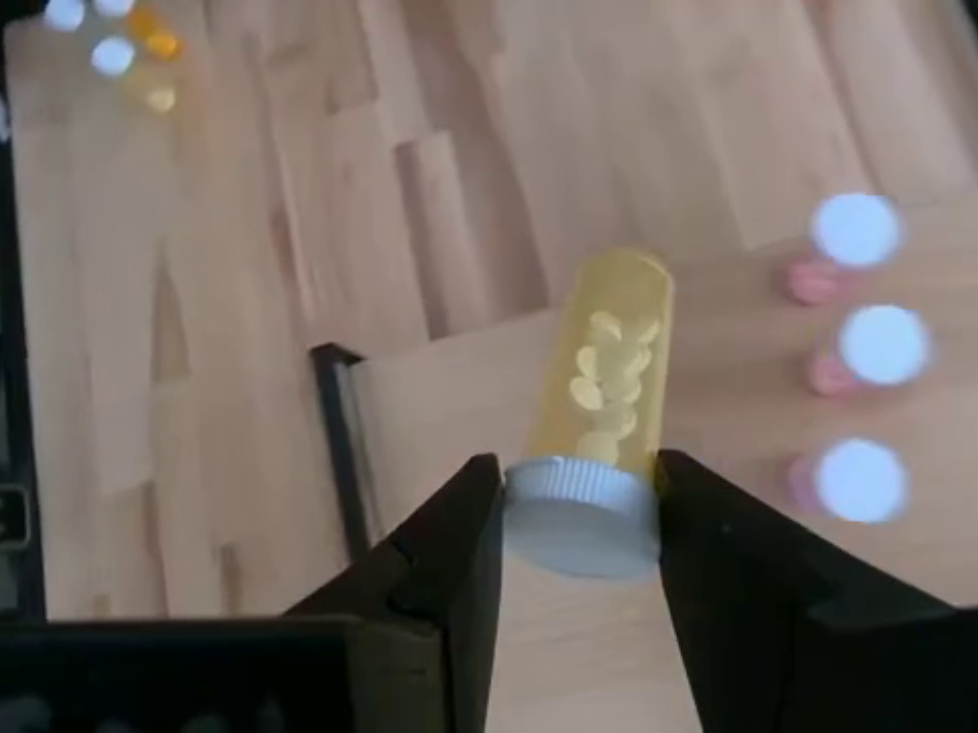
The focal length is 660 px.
### When pixel columns are numbered from the right, which object has the smaller column index, the yellow bottle at x=161, y=90 or the white cap at x=581, y=528?
The white cap.

### If someone at the camera is told to take the rightmost of the two, which do they pick, the yellow bottle at x=161, y=90 or the pink bottle at x=854, y=222?
The pink bottle.

### Moving your eyes downward from the top of the picture, which do you hit first: the yellow bottle at x=161, y=90 or the pink bottle at x=854, y=222?
The yellow bottle.

### If paint floods the photo upward from the bottom, does the white cap at x=581, y=528 stay clear of it longer than the yellow bottle at x=161, y=90?
No.

### Under the rule 'ignore the white cap at x=581, y=528 unless it is the nearer of it and the yellow bottle at x=161, y=90 to the lens', is the white cap at x=581, y=528 ignored?
No.

### Suppose the picture is reflected across a vertical line. Would the pink bottle at x=854, y=222 then sit to the right or left of the white cap at x=581, y=528?
Left.

